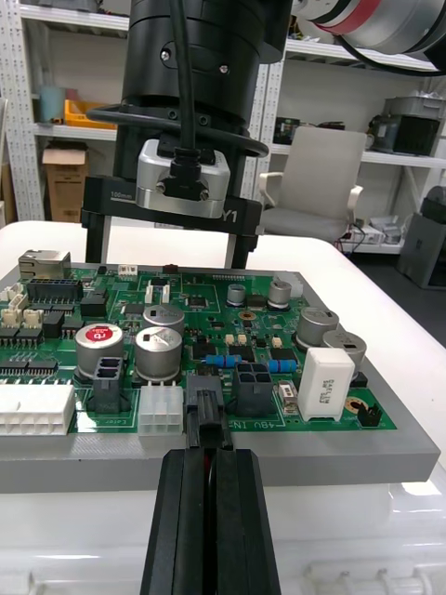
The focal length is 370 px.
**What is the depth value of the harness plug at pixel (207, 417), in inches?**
4.3 inches

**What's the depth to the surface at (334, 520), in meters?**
0.133 meters

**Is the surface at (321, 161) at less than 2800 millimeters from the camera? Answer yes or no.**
yes

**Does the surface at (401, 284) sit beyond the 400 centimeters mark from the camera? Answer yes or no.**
no

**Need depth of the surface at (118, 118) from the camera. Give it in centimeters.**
20.7 centimeters

